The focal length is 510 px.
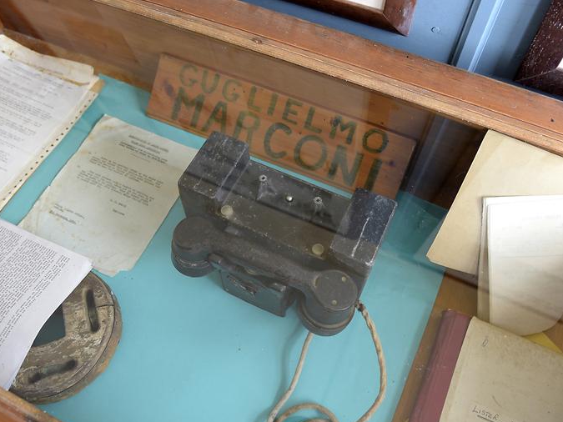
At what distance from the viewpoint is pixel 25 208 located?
3.68 ft

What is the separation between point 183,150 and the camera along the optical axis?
1172 millimetres

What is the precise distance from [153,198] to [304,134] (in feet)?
1.19

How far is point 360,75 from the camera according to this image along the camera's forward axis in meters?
0.86

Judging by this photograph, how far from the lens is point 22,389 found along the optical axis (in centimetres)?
86

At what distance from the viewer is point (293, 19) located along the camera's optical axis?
915mm

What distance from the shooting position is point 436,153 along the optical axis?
93cm

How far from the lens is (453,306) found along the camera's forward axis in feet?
3.15

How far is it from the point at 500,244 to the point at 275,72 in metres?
0.51

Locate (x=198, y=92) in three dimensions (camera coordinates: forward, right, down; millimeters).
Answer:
(1114, -185, -263)

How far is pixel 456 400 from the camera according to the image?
870 millimetres

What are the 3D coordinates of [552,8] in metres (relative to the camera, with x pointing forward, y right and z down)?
(0.81, 0.43, -0.32)

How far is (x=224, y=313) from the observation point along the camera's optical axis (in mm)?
993

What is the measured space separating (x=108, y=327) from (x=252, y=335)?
27 centimetres

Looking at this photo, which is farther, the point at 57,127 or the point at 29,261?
the point at 57,127

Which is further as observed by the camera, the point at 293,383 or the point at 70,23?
the point at 70,23

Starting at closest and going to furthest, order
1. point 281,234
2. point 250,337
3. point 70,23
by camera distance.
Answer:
point 281,234 < point 250,337 < point 70,23

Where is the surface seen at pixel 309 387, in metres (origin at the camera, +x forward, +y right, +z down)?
(0.92, 0.05, 0.31)

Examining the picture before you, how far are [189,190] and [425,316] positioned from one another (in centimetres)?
49

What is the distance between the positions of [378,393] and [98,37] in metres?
0.98

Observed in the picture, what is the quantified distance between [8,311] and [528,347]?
95 cm

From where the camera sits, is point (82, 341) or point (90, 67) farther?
point (90, 67)

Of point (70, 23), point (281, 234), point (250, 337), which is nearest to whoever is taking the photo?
point (281, 234)
